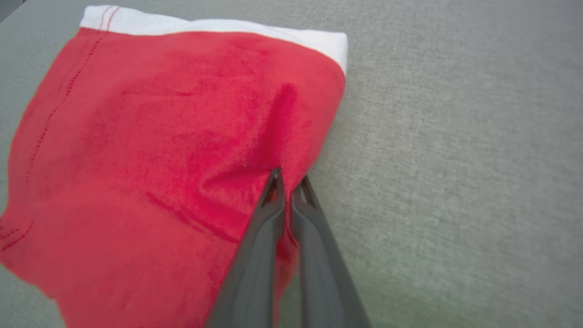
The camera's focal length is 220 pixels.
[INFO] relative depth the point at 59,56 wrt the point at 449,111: 0.066 meters
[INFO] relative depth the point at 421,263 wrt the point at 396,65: -0.045 meters
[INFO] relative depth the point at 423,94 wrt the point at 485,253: 0.036 meters
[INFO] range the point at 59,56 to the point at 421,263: 0.307 meters
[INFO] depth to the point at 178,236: 0.114 meters
